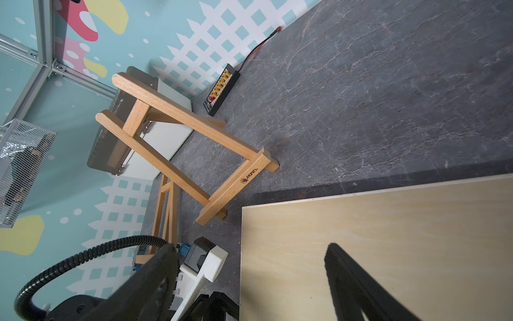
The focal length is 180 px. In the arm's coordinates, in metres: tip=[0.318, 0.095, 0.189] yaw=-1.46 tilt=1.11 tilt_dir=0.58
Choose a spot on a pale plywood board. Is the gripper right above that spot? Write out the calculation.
Pale plywood board: at (428, 236)
Going straight down, the gripper lands at: (353, 256)
Error right in the picture ≈ 0.071 m
Error up in the picture ≈ 0.017 m
Picture right, in the arm's axes = (cos(yaw), sin(yaw)) = (cos(-1.46), sin(-1.46)) = (0.111, -0.994)
Picture up, in the arm's axes = (-sin(yaw), cos(yaw)) = (0.994, 0.111)
Move = error right · picture right + error up · picture up = 0.071 · (0.111, -0.994) + 0.017 · (0.994, 0.111) = (0.025, -0.069) m
New position = tip + move = (0.318, 0.095) + (0.025, -0.069) = (0.343, 0.026) m
Length of the move = √(0.025² + (-0.069)²) = 0.073 m
Lined up (within 0.02 m)? 0.073 ≥ 0.02, so no
